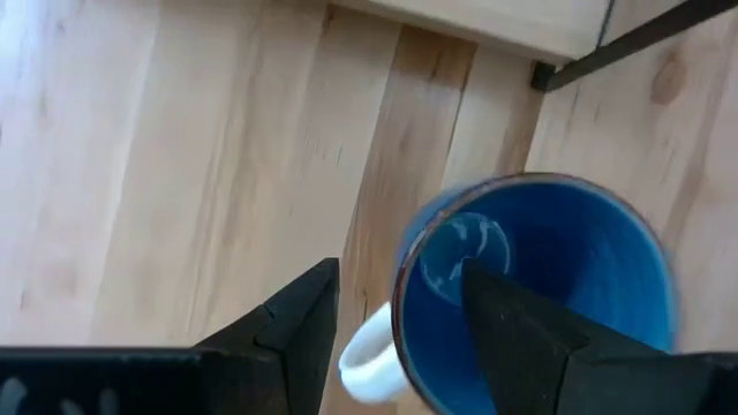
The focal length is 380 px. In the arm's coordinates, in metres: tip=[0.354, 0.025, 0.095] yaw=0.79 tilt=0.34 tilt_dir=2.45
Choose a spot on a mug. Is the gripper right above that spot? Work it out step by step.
Mug: pixel (559, 236)
Where the gripper would land: (405, 274)
Gap right in the image ≈ 0.066 m
Gap up in the image ≈ 0.007 m
Image right, in the arm's axes = (cos(yaw), sin(yaw)) = (cos(0.79), sin(0.79)) = (0.704, 0.710)
Image up, in the arm's axes = (-sin(yaw), cos(yaw)) = (-0.710, 0.704)
Move = gap right · image right + gap up · image up = 0.066 · (0.704, 0.710) + 0.007 · (-0.710, 0.704) = (0.041, 0.052) m
Target = tip + move = (0.354, 0.025) + (0.041, 0.052) = (0.395, 0.077) m
Length of the move = √(0.041² + 0.052²) = 0.066 m
Lined up (within 0.02 m)? 0.066 ≥ 0.02, so no
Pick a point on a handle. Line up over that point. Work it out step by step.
Handle: pixel (373, 375)
Where the gripper would land: (405, 274)
Gap right in the image ≈ -0.011 m
Gap up in the image ≈ -0.042 m
Image right, in the arm's axes = (cos(yaw), sin(yaw)) = (cos(0.79), sin(0.79)) = (0.704, 0.710)
Image up, in the arm's axes = (-sin(yaw), cos(yaw)) = (-0.710, 0.704)
Move = gap right · image right + gap up · image up = -0.011 · (0.704, 0.710) + (-0.042) · (-0.710, 0.704) = (0.022, -0.037) m
Target = tip + move = (0.354, 0.025) + (0.022, -0.037) = (0.376, -0.012) m
Length of the move = √(0.022² + (-0.037)²) = 0.043 m
Already lined up (within 0.02 m)? 0.043 ≥ 0.02, so no
